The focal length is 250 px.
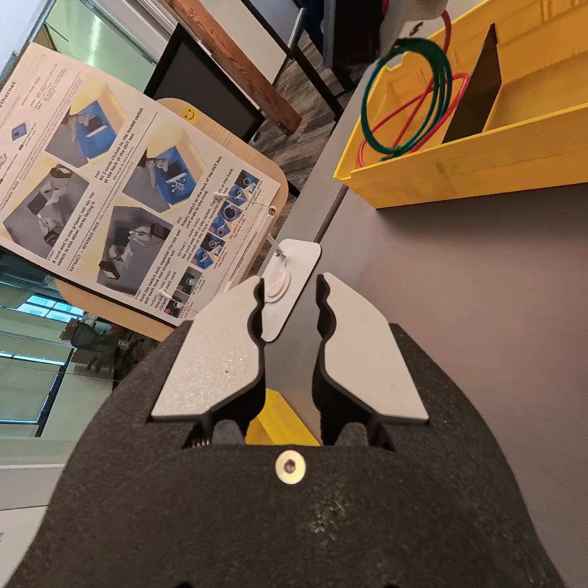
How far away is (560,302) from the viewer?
222mm

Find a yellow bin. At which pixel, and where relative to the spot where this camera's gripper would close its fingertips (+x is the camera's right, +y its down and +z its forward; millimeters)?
(477,178), offset (211, -124, 138)

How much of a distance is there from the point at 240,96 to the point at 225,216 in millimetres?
655

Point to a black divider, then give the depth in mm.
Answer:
(474,89), 303 mm

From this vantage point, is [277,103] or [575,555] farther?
[277,103]

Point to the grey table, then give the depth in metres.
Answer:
(461, 318), 0.273 metres

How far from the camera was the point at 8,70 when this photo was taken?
8.018 feet

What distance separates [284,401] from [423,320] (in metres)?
0.24

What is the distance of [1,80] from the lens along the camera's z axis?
2437 mm

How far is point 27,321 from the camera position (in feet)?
16.09

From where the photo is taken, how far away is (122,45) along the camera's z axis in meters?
3.02

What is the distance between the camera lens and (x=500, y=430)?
21.7 centimetres

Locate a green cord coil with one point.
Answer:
(410, 95)

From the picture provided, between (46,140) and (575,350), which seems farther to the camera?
(46,140)

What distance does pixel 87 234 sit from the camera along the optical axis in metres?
0.35

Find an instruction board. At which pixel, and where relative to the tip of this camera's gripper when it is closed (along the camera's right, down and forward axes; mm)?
[127,190], offset (-239, -140, 213)

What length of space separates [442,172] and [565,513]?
1.057 feet

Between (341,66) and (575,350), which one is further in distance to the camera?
(341,66)

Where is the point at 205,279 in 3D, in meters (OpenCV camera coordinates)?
(-0.141, -0.024, 0.394)

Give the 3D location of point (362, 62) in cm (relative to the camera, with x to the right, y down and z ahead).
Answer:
(7.5, -25.3, 27.0)

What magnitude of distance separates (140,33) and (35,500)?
5.05 meters

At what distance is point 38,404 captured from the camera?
338.5 cm
